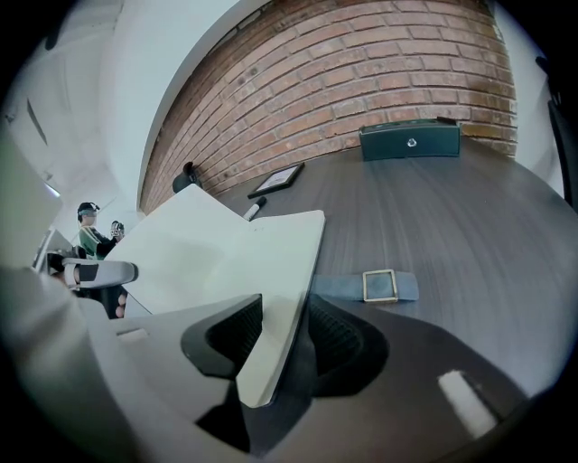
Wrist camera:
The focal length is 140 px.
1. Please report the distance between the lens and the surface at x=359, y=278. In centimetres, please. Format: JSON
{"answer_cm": 10.2}
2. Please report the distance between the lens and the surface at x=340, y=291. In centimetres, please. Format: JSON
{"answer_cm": 10.2}
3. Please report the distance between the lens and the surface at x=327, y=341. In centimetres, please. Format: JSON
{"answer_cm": 7.1}
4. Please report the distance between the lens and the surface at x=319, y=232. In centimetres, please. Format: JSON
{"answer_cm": 15.9}
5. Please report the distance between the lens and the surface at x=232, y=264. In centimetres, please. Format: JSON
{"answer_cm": 14.5}
